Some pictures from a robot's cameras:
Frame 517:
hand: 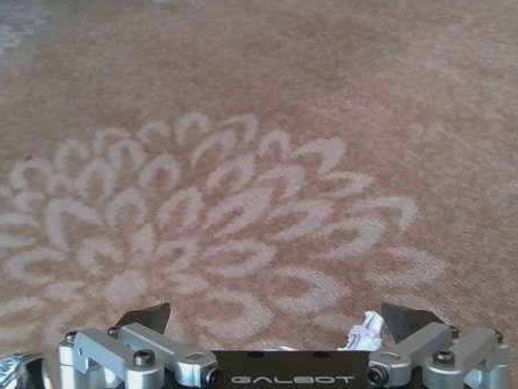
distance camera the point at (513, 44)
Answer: ~52.8 cm
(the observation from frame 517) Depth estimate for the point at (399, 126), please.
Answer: ~43.5 cm
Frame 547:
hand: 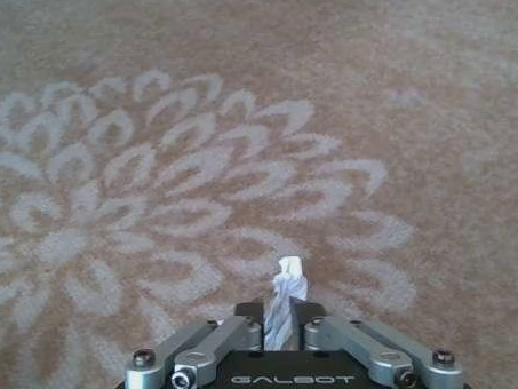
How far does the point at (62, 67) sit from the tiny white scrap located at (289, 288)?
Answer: ~35.7 cm
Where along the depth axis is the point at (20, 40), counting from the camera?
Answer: ~51.3 cm
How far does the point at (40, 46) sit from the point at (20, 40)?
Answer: ~3.6 cm
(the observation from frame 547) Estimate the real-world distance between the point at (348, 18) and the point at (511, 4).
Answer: ~19.8 cm
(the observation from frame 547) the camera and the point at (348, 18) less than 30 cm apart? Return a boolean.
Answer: false
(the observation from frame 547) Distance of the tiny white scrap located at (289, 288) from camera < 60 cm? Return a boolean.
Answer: true
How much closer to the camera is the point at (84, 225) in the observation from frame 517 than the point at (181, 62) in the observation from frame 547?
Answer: 8.4 cm
